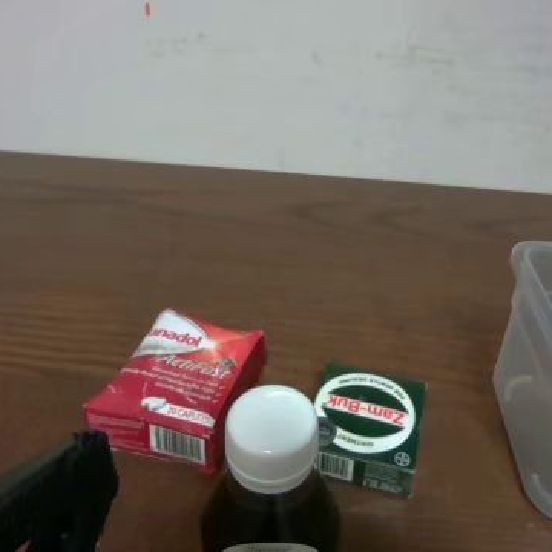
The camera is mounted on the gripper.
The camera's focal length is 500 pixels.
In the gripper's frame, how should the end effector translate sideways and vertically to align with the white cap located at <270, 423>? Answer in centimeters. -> Aligning the claw with the white cap located at <270, 423> in the gripper frame takes 2 centimeters left and 4 centimeters down.
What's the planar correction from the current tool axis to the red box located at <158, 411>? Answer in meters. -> Aligning the claw with the red box located at <158, 411> in the gripper's frame takes 0.09 meters left and 0.10 meters down.
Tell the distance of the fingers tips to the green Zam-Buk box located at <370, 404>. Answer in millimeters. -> The fingertips are 189 millimeters from the green Zam-Buk box located at <370, 404>.
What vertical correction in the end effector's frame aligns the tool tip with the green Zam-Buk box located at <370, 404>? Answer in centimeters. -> The up/down move of the end effector in its own frame that lines it up with the green Zam-Buk box located at <370, 404> is 11 centimeters down.
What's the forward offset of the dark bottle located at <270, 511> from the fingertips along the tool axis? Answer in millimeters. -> 43 millimeters ahead.
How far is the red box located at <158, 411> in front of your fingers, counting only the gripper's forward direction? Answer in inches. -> 5 inches forward.
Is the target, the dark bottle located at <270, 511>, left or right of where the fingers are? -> Left, no doubt.
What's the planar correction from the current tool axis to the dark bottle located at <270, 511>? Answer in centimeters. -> To line the gripper up with the dark bottle located at <270, 511> in its own frame, it should move 2 centimeters left and 7 centimeters down.
